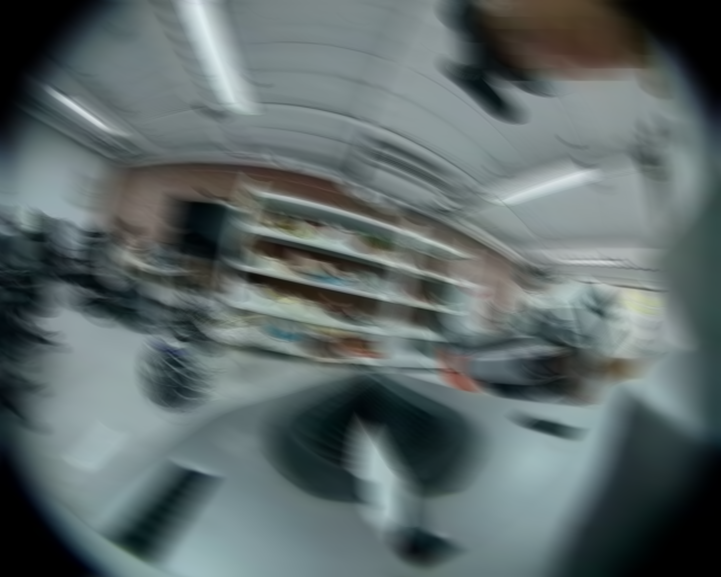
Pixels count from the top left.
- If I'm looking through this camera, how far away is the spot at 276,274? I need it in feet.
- about 5.6 feet
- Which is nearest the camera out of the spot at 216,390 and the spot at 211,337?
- the spot at 216,390
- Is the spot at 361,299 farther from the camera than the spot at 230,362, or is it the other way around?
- the spot at 361,299
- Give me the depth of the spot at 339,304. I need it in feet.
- about 7.9 feet
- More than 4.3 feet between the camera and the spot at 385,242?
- yes
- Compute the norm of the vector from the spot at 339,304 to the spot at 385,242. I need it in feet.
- about 3.7 feet
